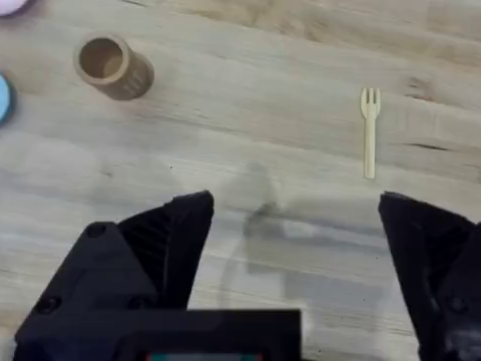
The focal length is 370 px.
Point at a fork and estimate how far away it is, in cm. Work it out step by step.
Location: (372, 95)
Edge pixels: (370, 88), (370, 177)
Apparent size = 177 - 88 = 89 px
Real size: about 11.1 cm
Distance from the camera = focal length * real size / apparent size = 370 * 11.1 / 89 = 46.1 cm
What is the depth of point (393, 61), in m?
0.462
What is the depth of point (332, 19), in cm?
46.1
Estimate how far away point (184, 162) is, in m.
0.434
